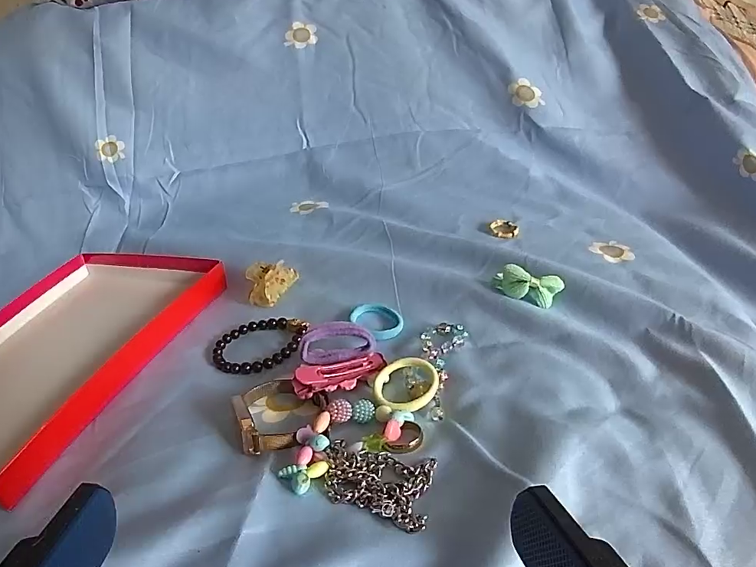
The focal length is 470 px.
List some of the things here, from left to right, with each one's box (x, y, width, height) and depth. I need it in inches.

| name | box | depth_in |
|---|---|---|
| gold metal bracelet | [231, 379, 66, 77] | 9.9 |
| pink hair clip | [293, 352, 93, 47] | 11.0 |
| purple hair tie | [300, 321, 76, 44] | 12.2 |
| silver metal chain | [326, 441, 111, 92] | 8.7 |
| colorful bead bracelet | [420, 322, 48, 99] | 12.2 |
| green bow hair clip | [493, 264, 72, 45] | 12.3 |

